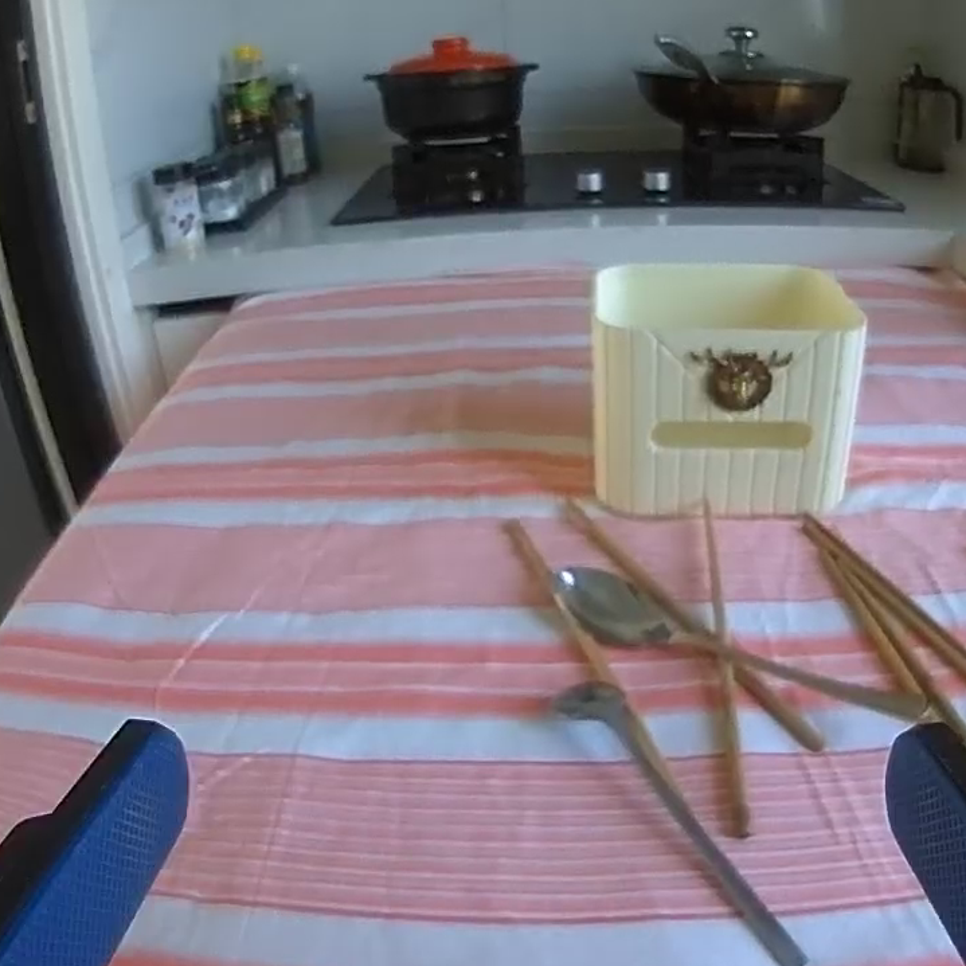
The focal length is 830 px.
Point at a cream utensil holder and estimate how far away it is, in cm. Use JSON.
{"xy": [724, 370], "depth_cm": 44.8}
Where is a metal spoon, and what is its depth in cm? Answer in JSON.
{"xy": [597, 703], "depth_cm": 37.7}
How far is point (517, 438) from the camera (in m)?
0.597
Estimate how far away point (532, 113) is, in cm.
135.1
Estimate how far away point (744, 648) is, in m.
0.405
